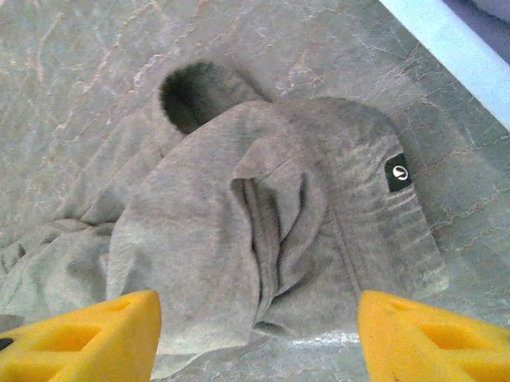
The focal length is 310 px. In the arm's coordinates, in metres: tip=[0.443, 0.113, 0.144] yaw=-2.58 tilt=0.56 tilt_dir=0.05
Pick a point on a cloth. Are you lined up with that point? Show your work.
Cloth: pixel (253, 211)
Where the gripper would land: (334, 229)
Gap right in the picture ≈ -0.037 m
Gap up in the picture ≈ 0.010 m
Picture right, in the arm's axes = (cos(yaw), sin(yaw)) = (cos(-2.58), sin(-2.58)) = (-0.846, -0.533)
Picture up, in the arm's axes = (-sin(yaw), cos(yaw)) = (0.533, -0.846)
Move = gap right × picture right + gap up × picture up = -0.037 × (-0.846, -0.533) + 0.010 × (0.533, -0.846) = (0.037, 0.011) m
Goal = tip + move = (0.443, 0.113) + (0.037, 0.011) = (0.480, 0.124) m
Distance to move = √(0.037² + 0.011²) = 0.039 m
Lined up (within 0.02 m)? 0.039 ≥ 0.02, so no
